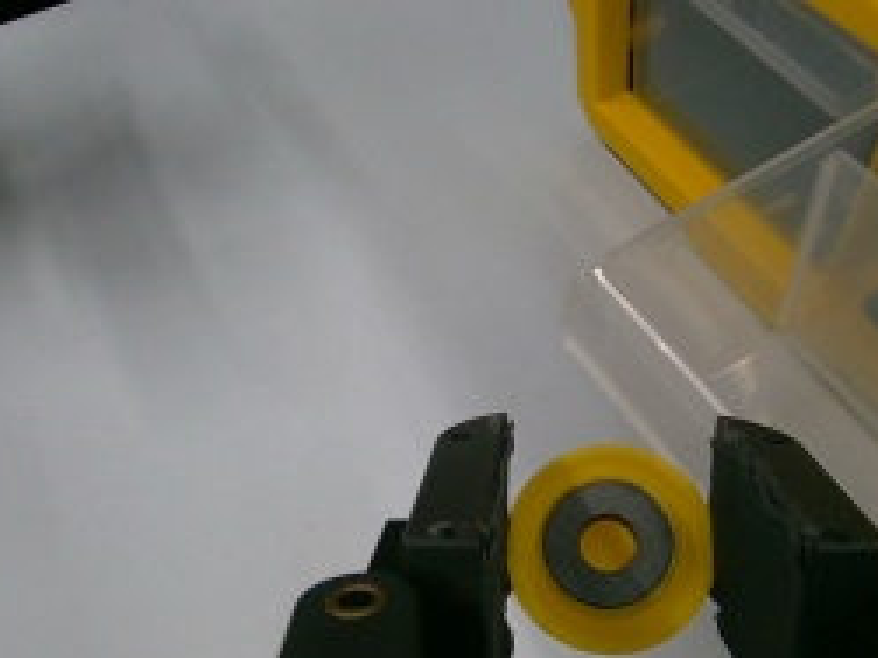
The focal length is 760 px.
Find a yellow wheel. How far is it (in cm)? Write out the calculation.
Location: (610, 547)
Edge pixels: (610, 446), (610, 652)
Apparent size = 652 - 446 = 206 px
Actual size ~ 2.4 cm
Distance from the camera = focal length * actual size / apparent size = 760 * 2.4 / 206 = 8.9 cm
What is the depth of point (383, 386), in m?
0.278
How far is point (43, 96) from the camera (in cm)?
37.8
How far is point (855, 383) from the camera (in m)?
0.227
